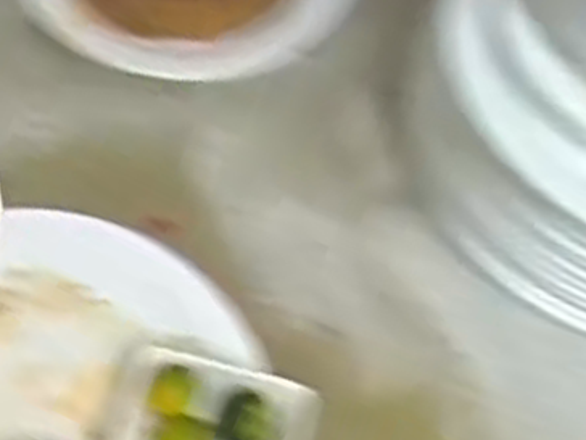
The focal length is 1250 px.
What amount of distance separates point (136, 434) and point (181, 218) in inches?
5.10

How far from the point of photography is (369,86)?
2.251 feet

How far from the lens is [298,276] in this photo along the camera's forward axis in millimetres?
628

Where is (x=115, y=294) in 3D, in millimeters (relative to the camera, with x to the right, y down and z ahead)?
(-85, 35, 593)

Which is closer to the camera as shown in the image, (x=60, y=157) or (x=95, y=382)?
(x=95, y=382)

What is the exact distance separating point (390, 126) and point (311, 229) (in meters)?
0.07

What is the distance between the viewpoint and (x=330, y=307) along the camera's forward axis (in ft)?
2.03

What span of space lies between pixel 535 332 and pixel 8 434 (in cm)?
26.3

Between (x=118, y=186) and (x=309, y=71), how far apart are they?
12.6 cm

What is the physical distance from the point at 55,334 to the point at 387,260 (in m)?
0.17

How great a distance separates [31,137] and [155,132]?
66mm

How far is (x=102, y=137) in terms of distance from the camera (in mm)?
652

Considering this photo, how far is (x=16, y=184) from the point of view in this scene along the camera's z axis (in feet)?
2.06

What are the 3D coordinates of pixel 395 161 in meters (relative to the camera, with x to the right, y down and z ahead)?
(0.052, -0.030, 0.667)

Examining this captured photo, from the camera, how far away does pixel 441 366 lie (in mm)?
609

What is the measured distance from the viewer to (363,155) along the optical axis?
669 millimetres

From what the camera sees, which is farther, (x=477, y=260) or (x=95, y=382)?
(x=477, y=260)

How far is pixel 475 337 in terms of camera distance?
2.053ft

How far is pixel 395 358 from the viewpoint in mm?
605

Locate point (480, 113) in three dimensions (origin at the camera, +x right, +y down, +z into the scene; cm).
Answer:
(8.4, -4.9, 59.7)
